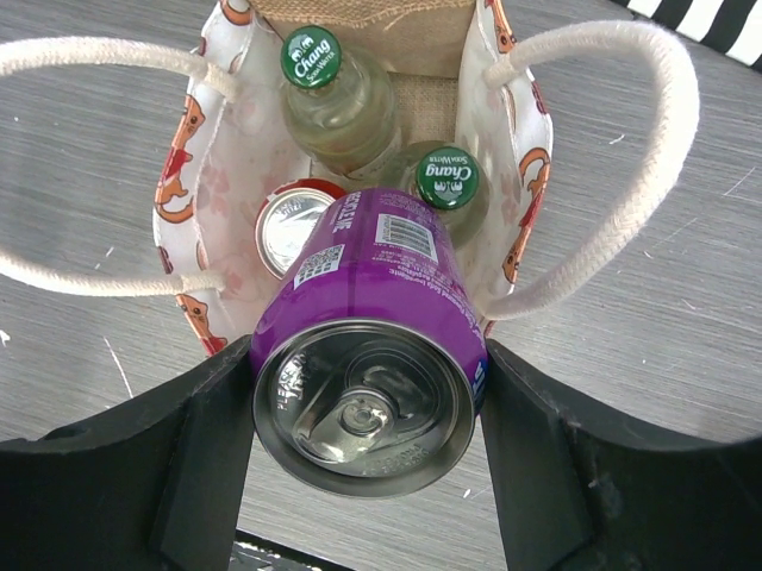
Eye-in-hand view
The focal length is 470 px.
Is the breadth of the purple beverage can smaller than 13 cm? yes
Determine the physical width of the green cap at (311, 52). around 2.5 cm
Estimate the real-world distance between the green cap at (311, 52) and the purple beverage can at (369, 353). around 14.5 cm
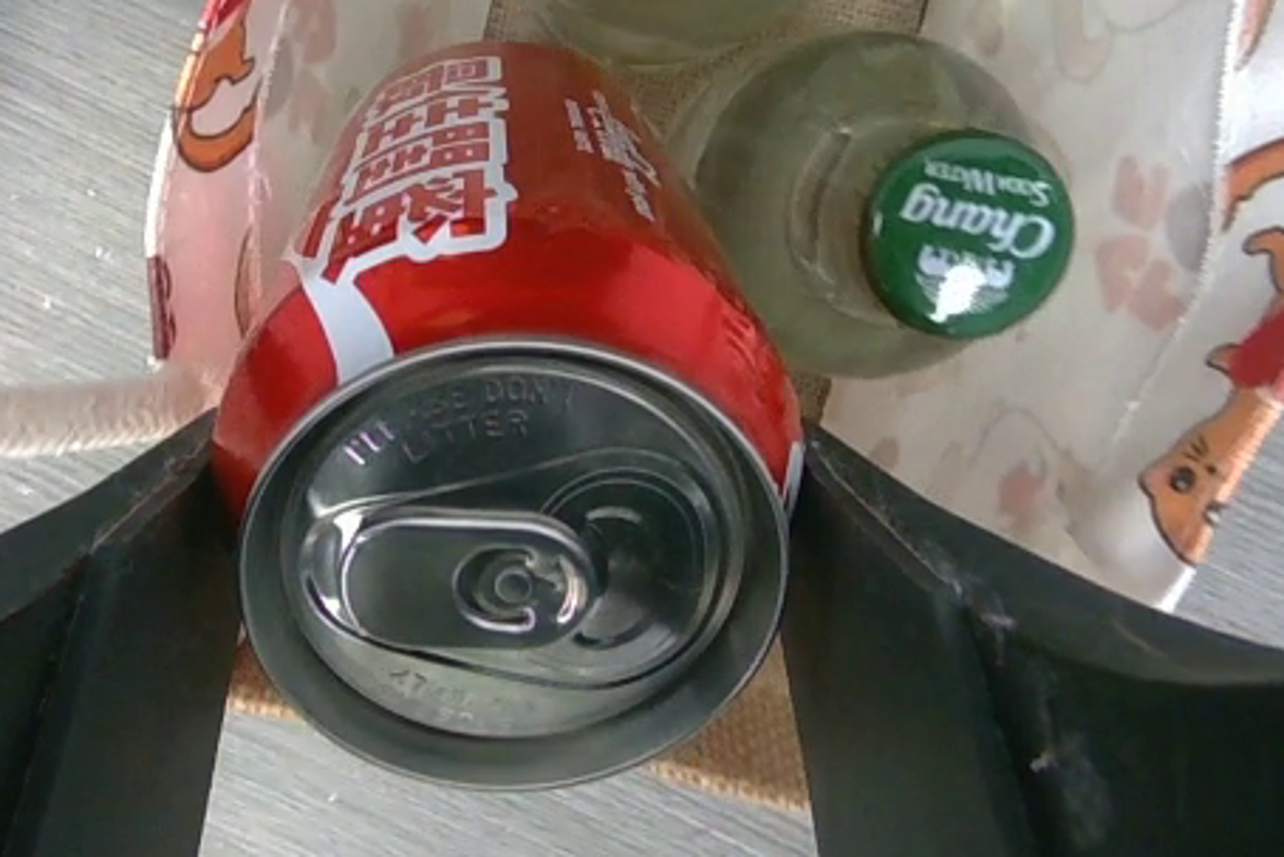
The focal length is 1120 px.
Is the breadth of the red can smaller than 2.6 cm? no
